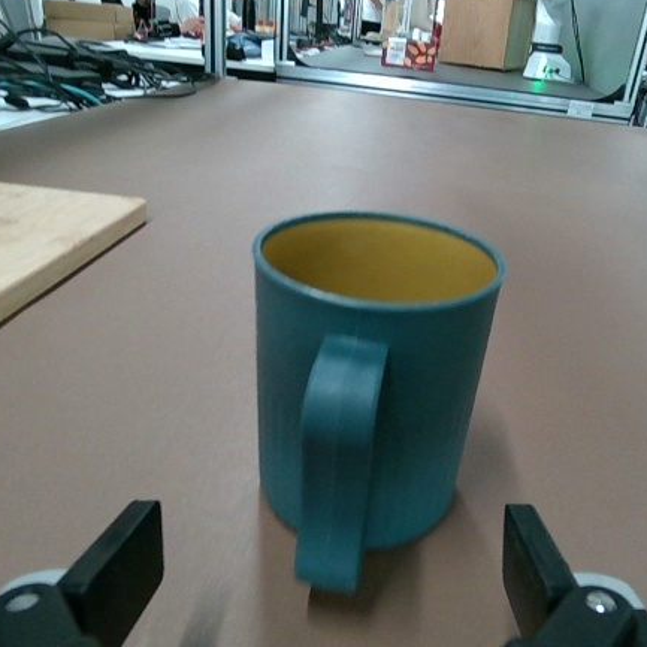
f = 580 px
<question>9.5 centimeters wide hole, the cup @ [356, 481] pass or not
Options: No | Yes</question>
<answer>Yes</answer>
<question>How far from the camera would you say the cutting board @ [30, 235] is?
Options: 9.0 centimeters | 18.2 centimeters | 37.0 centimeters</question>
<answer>37.0 centimeters</answer>
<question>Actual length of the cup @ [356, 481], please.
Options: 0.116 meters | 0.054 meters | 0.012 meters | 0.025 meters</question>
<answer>0.116 meters</answer>
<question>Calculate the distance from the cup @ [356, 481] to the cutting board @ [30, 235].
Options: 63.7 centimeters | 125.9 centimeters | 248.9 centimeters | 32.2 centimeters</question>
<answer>32.2 centimeters</answer>
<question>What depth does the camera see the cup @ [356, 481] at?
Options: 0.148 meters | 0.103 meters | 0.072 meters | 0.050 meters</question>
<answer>0.148 meters</answer>
